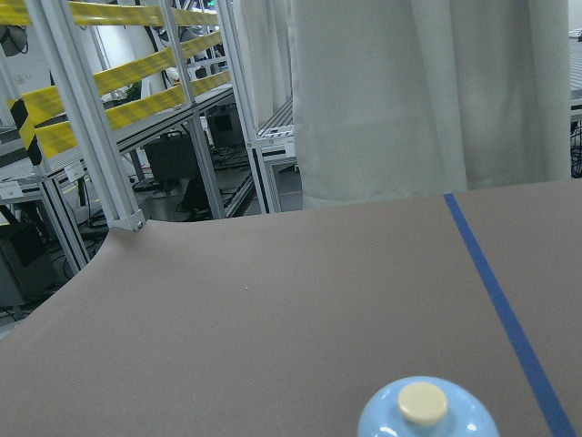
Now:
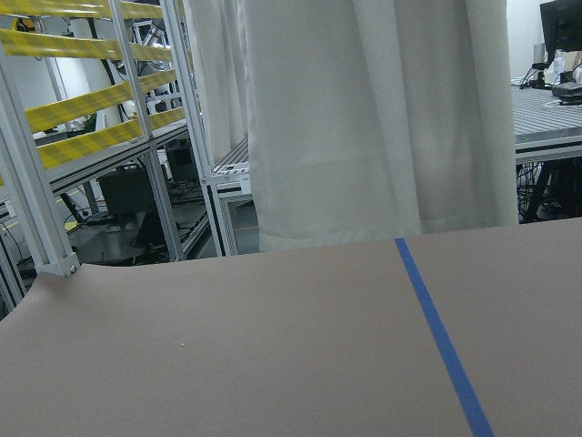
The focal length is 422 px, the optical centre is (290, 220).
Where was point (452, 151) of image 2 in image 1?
[502, 109]
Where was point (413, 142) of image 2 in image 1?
[461, 100]
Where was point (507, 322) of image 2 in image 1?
[557, 269]
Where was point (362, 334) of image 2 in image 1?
[413, 280]
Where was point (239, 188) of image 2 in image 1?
[283, 151]
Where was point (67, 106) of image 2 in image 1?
[115, 74]
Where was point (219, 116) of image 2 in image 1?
[262, 79]
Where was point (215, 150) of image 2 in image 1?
[258, 114]
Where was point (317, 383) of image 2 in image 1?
[373, 321]
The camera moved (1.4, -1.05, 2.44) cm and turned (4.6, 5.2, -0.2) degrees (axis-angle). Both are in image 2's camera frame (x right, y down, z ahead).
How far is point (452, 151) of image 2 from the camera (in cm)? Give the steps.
In image 1: (502, 109)
Lens distortion: small
With the camera's turn undone = (502, 109) rotated by (-4.6, -5.2, 0.2) degrees = (453, 149)
Disparity in y = 149 - 151 = -2 px, too small to triangulate
Depth ~ 100.0 cm
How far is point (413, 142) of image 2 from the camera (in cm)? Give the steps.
In image 1: (461, 100)
Lens distortion: small
With the camera's turn undone = (461, 100) rotated by (-4.6, -5.2, 0.2) degrees = (415, 140)
Disparity in x = 415 - 413 = 2 px, too small to triangulate
Depth ~ 98.8 cm
